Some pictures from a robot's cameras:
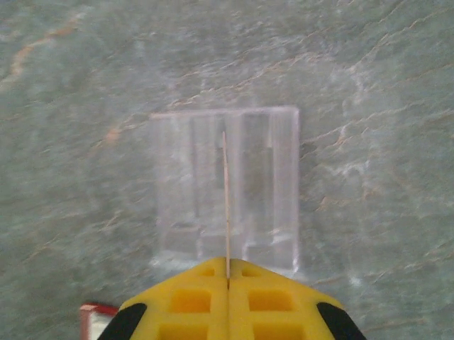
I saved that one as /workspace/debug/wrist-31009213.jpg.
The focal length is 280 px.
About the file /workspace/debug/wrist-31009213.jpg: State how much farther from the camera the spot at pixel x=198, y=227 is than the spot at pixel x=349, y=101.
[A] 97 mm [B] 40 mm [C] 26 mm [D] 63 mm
B
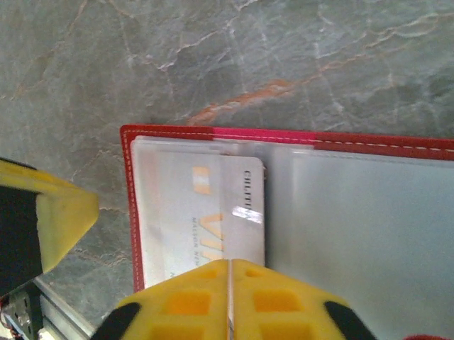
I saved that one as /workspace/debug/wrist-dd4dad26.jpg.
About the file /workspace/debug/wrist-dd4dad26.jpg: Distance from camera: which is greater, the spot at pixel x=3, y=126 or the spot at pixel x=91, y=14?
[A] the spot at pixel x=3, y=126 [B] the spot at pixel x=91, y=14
A
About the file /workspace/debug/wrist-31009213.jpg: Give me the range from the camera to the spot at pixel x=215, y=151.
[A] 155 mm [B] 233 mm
B
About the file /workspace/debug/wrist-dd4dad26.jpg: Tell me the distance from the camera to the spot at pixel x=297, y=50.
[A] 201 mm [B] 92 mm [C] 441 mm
B
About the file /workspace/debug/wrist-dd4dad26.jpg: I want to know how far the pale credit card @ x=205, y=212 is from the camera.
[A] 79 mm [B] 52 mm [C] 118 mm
C
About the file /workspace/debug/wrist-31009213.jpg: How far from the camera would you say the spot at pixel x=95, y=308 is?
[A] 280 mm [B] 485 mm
A
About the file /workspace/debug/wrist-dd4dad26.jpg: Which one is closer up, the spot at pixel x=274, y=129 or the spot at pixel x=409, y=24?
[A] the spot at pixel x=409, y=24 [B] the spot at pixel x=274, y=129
A
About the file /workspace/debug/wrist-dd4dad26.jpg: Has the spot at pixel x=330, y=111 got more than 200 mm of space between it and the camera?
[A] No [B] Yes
A
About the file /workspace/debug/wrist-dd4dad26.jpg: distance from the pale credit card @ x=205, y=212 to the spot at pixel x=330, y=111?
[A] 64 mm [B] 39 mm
A
